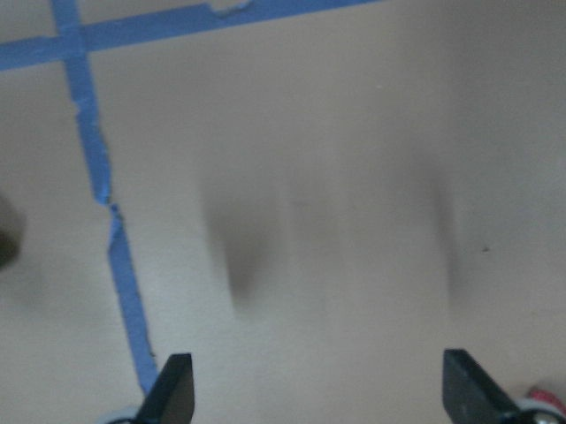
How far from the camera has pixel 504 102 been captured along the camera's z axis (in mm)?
160

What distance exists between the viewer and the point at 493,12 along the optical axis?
15.4 cm

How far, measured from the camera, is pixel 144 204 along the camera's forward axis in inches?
6.59

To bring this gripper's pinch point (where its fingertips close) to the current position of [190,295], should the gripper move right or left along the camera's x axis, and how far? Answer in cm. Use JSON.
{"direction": "left", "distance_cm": 5.2}

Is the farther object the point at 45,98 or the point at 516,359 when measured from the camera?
the point at 516,359

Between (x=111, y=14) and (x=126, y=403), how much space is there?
0.164m

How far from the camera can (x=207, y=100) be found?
0.159 m

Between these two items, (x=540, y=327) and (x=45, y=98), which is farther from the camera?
(x=540, y=327)

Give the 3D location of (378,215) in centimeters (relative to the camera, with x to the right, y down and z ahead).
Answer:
(3.9, 0.1, 16.9)

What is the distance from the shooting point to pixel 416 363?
0.598 feet

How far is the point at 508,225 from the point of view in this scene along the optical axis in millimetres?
170

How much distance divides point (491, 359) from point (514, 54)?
129mm

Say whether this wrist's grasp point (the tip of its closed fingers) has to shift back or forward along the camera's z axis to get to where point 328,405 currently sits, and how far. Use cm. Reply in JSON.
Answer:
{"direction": "forward", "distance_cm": 2.6}

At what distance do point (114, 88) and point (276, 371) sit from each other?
0.447 ft

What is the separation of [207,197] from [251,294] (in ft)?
0.149

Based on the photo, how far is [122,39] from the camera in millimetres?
155

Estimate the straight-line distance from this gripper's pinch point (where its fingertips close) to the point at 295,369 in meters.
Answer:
0.026

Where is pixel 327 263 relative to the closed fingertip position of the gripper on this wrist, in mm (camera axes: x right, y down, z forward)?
(6, -37, 13)

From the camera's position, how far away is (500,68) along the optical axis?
15.7 cm

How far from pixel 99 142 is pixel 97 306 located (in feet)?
0.230

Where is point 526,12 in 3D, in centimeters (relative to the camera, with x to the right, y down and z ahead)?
(9.1, -7.6, 15.4)

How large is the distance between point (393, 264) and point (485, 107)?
72 millimetres

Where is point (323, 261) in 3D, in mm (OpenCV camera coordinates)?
(16, 20, 173)

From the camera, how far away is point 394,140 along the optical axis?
0.163 m
